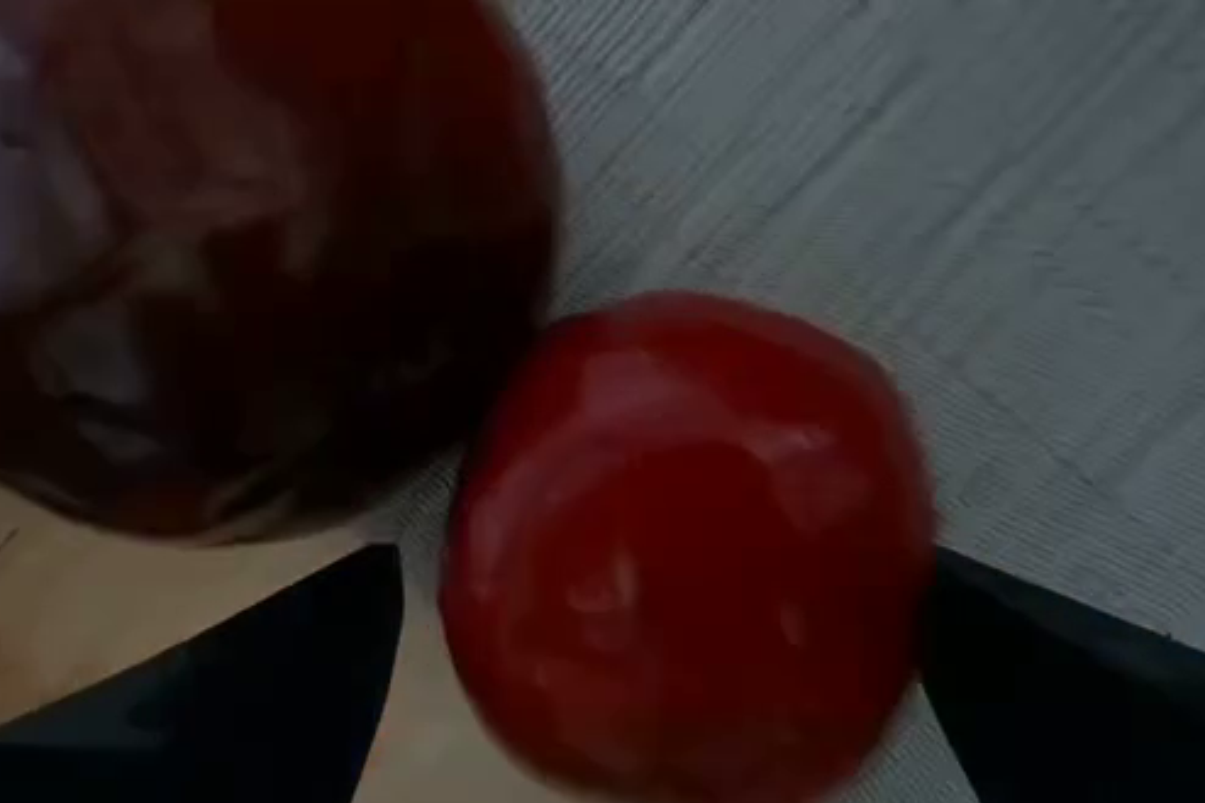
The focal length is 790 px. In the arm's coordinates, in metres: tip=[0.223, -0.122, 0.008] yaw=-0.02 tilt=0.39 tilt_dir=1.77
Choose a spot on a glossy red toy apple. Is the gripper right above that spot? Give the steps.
Glossy red toy apple: pixel (674, 550)
Where the gripper would land: (663, 585)
Offset right in the image ≈ 0.002 m
Offset up in the image ≈ 0.007 m
Image right, in the arm's axes = (cos(yaw), sin(yaw)) = (cos(-0.02), sin(-0.02)) = (1.000, -0.020)
Image up, in the arm's axes = (-sin(yaw), cos(yaw)) = (0.020, 1.000)
Move = offset right * image right + offset up * image up = 0.002 * (1.000, -0.020) + 0.007 * (0.020, 1.000) = (0.002, 0.007) m
Goal = tip + move = (0.223, -0.122) + (0.002, 0.007) = (0.225, -0.115) m
Length of the move = sqrt(0.002^2 + 0.007^2) = 0.007 m
Lined up (within 0.02 m)? 0.007 < 0.02, so yes
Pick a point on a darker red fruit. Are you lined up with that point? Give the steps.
Darker red fruit: pixel (171, 245)
Where the gripper would land: (663, 585)
Offset right in the image ≈ -0.044 m
Offset up in the image ≈ 0.036 m
Image right, in the arm's axes = (cos(yaw), sin(yaw)) = (cos(-0.02), sin(-0.02)) = (1.000, -0.020)
Image up, in the arm's axes = (-sin(yaw), cos(yaw)) = (0.020, 1.000)
Move = offset right * image right + offset up * image up = -0.044 * (1.000, -0.020) + 0.036 * (0.020, 1.000) = (-0.043, 0.037) m
Goal = tip + move = (0.223, -0.122) + (-0.043, 0.037) = (0.180, -0.085) m
Length of the move = sqrt((-0.043)^2 + 0.037^2) = 0.057 m
Lined up (within 0.02 m)? 0.057 >= 0.02, so no
